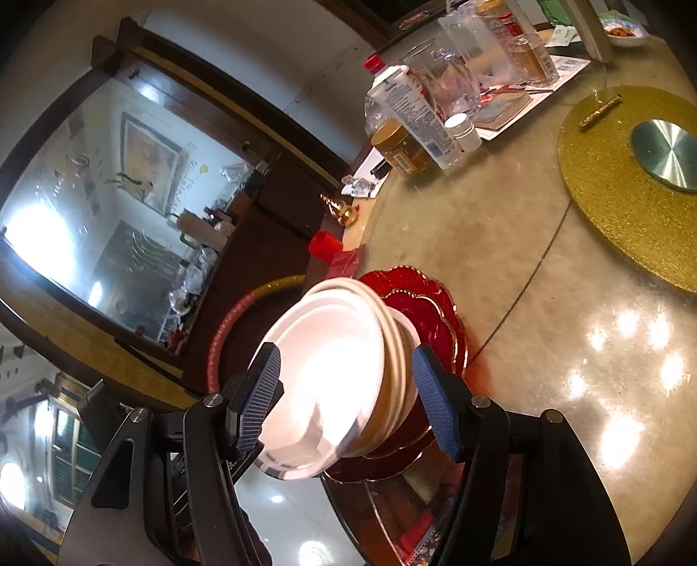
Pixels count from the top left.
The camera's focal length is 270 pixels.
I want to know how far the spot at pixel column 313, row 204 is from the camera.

148.2 cm.

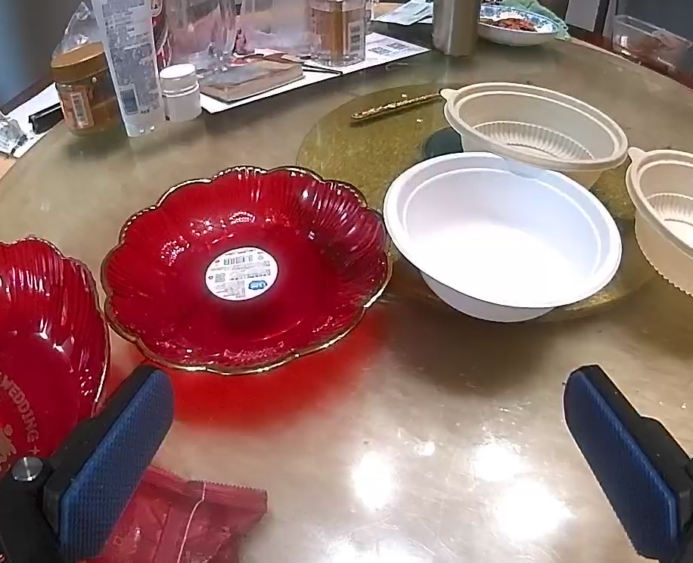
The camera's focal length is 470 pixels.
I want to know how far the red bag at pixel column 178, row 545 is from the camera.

17.9 cm.

